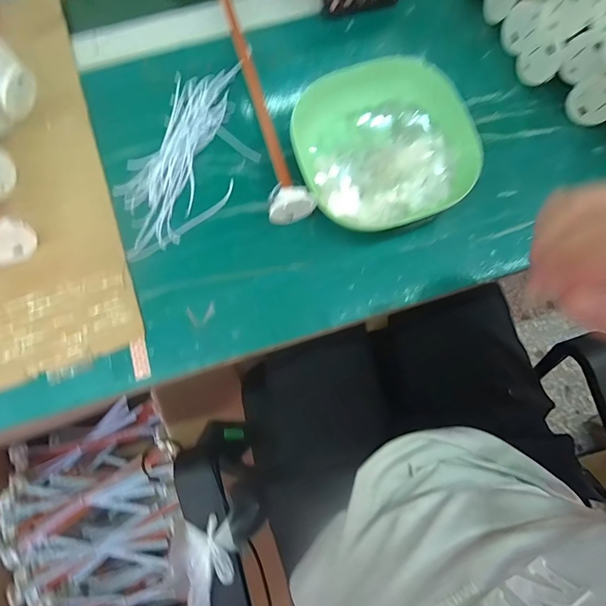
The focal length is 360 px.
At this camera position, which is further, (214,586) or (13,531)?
(13,531)

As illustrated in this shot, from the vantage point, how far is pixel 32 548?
2.400ft

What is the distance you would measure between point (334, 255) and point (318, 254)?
14 millimetres

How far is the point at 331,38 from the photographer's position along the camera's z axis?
1.143 ft

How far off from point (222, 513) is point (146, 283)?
278 mm

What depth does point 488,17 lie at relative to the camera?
34.3 centimetres

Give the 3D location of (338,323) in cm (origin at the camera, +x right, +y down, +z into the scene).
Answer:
(3.0, 1.7, 30.6)

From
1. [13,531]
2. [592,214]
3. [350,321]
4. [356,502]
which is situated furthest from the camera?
[13,531]

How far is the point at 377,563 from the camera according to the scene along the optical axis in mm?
308

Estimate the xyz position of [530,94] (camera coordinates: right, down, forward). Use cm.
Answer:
(21.0, -19.3, 33.6)

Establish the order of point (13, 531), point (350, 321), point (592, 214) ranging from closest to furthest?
point (592, 214) → point (350, 321) → point (13, 531)

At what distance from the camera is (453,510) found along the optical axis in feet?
1.07

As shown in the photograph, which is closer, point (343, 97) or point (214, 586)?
point (343, 97)

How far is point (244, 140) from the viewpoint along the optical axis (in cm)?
32.6

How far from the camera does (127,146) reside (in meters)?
0.32

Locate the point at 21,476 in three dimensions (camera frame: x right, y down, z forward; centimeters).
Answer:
(-60.4, 37.3, 78.3)

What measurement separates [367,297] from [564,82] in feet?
0.85

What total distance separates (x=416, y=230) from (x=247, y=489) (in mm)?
382

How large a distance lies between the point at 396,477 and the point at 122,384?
285 mm

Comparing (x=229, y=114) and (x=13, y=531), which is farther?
(x=13, y=531)

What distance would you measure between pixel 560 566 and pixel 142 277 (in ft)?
1.17

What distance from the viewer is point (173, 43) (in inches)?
13.73

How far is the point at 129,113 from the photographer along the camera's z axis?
31.9cm
